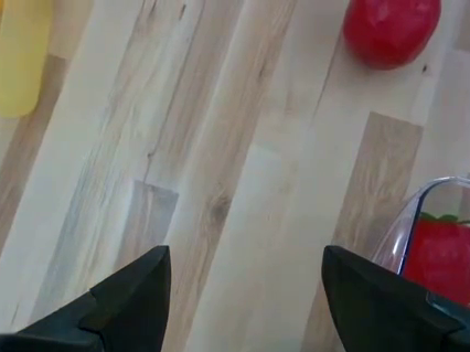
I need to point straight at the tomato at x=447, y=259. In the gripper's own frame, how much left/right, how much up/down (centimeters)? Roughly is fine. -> You'd move 14 centimeters right and 5 centimeters down.
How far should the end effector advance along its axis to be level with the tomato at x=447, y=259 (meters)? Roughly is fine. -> Around 0.10 meters to go.
